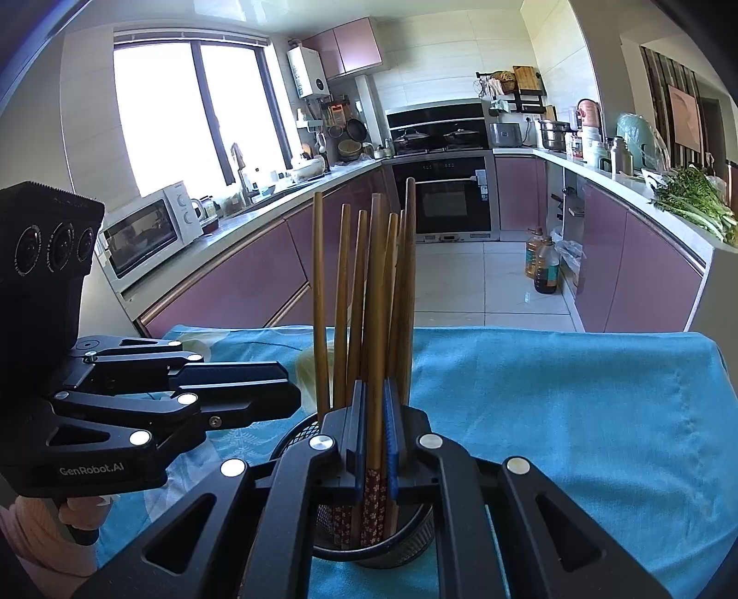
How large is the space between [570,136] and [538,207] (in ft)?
2.551

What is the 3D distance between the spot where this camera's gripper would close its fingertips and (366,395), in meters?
0.019

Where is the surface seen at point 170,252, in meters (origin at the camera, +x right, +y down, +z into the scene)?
(-0.685, -0.230, 0.776)

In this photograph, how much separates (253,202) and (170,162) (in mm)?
566

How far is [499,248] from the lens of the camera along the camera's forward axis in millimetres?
2012

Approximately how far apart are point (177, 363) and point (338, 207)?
151.5cm

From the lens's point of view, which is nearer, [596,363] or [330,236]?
[596,363]

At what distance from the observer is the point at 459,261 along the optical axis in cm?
198.5

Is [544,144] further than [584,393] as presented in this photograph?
Yes

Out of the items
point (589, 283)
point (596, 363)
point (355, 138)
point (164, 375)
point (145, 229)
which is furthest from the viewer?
point (355, 138)

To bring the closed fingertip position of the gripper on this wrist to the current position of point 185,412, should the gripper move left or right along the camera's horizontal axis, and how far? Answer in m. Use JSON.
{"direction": "left", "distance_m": 0.065}

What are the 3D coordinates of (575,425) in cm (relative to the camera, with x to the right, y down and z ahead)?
(17.3, 9.0, 18.1)

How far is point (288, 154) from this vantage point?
1.968m

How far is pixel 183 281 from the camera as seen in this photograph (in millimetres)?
670

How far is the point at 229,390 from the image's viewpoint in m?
0.099

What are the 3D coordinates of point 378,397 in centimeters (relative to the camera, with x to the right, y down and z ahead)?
(0.3, 3.3, 11.4)

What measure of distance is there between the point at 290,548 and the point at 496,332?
28.3 cm

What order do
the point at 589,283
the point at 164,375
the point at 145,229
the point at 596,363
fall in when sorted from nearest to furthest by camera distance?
the point at 164,375, the point at 596,363, the point at 145,229, the point at 589,283

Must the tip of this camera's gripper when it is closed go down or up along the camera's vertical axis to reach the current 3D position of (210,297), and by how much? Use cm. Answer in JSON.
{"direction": "up", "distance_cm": 10.3}

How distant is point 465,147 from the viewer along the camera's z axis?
1826mm

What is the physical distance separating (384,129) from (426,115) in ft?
1.482

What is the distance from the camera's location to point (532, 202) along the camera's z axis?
5.947 ft

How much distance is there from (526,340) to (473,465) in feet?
0.772

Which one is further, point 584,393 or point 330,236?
point 330,236

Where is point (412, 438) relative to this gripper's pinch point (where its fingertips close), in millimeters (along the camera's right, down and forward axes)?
(12, 1, -46)

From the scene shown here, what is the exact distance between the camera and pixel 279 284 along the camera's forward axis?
3.464 feet

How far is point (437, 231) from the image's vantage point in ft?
7.401
